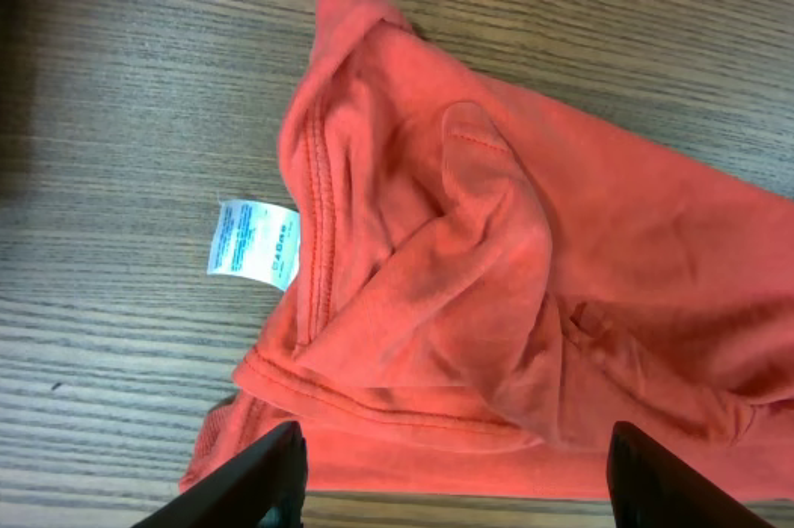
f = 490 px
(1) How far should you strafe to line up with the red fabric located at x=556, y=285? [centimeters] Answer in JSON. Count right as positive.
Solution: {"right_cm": 4.3}
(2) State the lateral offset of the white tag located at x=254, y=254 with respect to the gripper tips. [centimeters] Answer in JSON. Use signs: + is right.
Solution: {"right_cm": -8.4}
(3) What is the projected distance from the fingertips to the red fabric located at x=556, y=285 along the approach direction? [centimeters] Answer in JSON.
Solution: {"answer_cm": 12.2}
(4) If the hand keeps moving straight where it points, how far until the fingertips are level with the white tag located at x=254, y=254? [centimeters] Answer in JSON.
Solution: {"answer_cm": 11.3}
